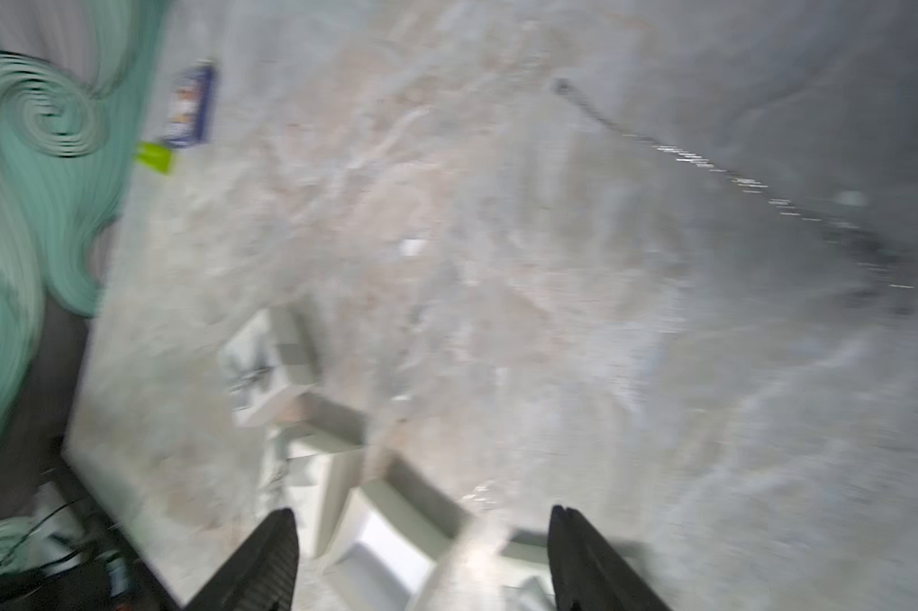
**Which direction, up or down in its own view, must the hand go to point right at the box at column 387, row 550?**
Down.

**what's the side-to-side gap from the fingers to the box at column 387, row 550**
Left: 0.022 metres.

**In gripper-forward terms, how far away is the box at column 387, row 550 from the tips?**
0.119 metres.

